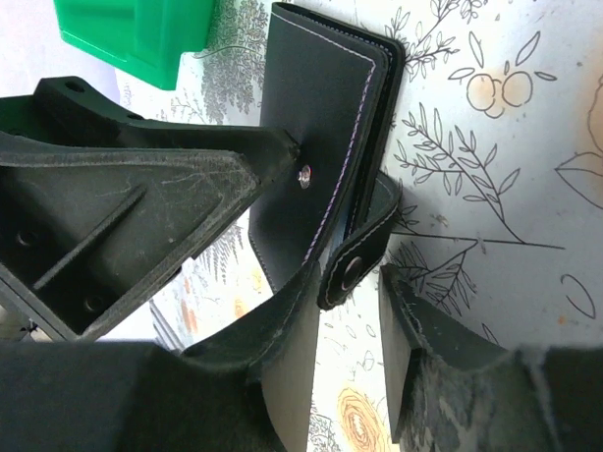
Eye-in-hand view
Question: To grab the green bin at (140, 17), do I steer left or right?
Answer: Left.

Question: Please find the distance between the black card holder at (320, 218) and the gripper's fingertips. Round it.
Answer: 2 centimetres.

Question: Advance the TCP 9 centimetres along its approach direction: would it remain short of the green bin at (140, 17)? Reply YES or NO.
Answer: YES.

